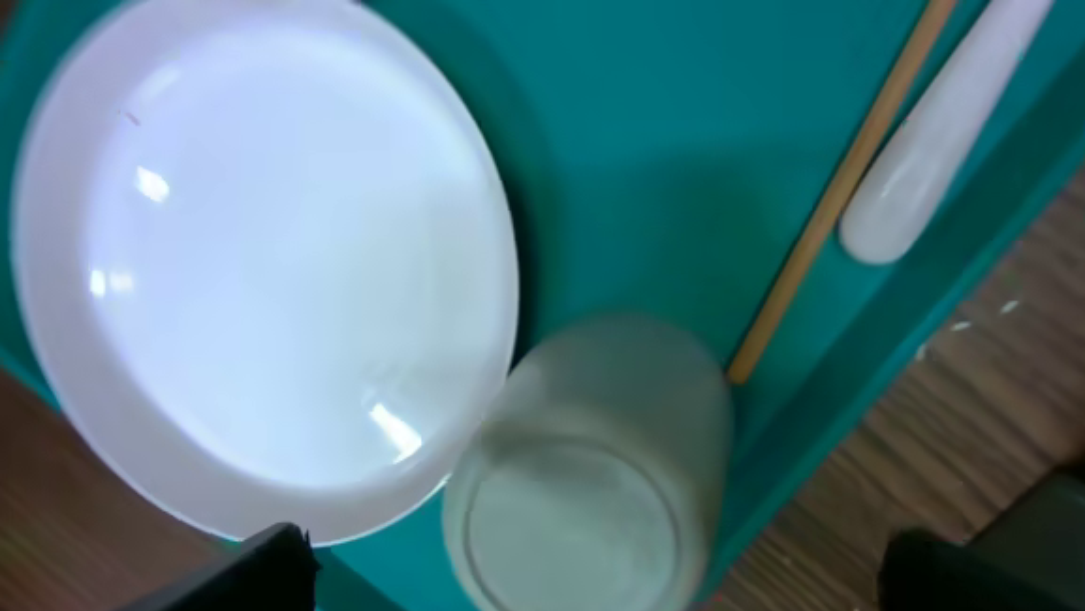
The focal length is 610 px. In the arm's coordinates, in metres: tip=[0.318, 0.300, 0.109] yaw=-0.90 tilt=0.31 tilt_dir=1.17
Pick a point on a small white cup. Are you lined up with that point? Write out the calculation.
Small white cup: at (583, 497)
Spot straight below the gripper: (616, 492)
Error right in the picture ~ -0.006 m
Error up in the picture ~ -0.001 m
Picture right, in the arm's axes = (cos(yaw), sin(yaw)) = (cos(-0.90), sin(-0.90)) = (0.622, -0.783)
Picture up, in the arm's axes = (-sin(yaw), cos(yaw)) = (0.783, 0.622)
Move = error right * picture right + error up * picture up = -0.006 * (0.622, -0.783) + (-0.001) * (0.783, 0.622) = (-0.005, 0.004) m
Goal = tip + move = (0.318, 0.300) + (-0.005, 0.004) = (0.313, 0.304) m
Distance to move = sqrt((-0.005)**2 + 0.004**2) = 0.006 m
Lined up (within 0.02 m)? 0.006 < 0.02, so yes
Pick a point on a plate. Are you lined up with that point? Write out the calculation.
Plate: at (264, 264)
Spot straight below the gripper: (616, 492)
Error right in the picture ~ -0.141 m
Error up in the picture ~ 0.040 m
Picture right, in the arm's axes = (cos(yaw), sin(yaw)) = (cos(-0.90), sin(-0.90)) = (0.622, -0.783)
Picture up, in the arm's axes = (-sin(yaw), cos(yaw)) = (0.783, 0.622)
Move = error right * picture right + error up * picture up = -0.141 * (0.622, -0.783) + 0.040 * (0.783, 0.622) = (-0.056, 0.135) m
Goal = tip + move = (0.318, 0.300) + (-0.056, 0.135) = (0.262, 0.435) m
Distance to move = sqrt((-0.056)**2 + 0.135**2) = 0.146 m
Lined up (within 0.02 m)? 0.146 >= 0.02, so no
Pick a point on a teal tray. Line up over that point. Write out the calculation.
Teal tray: at (715, 151)
Spot straight below the gripper: (616, 492)
Error right in the picture ~ 0.020 m
Error up in the picture ~ 0.076 m
Picture right, in the arm's axes = (cos(yaw), sin(yaw)) = (cos(-0.90), sin(-0.90)) = (0.622, -0.783)
Picture up, in the arm's axes = (-sin(yaw), cos(yaw)) = (0.783, 0.622)
Move = error right * picture right + error up * picture up = 0.020 * (0.622, -0.783) + 0.076 * (0.783, 0.622) = (0.072, 0.032) m
Goal = tip + move = (0.318, 0.300) + (0.072, 0.032) = (0.390, 0.332) m
Distance to move = sqrt(0.072**2 + 0.032**2) = 0.079 m
Lined up before moving (within 0.02 m)? 0.079 >= 0.02, so no
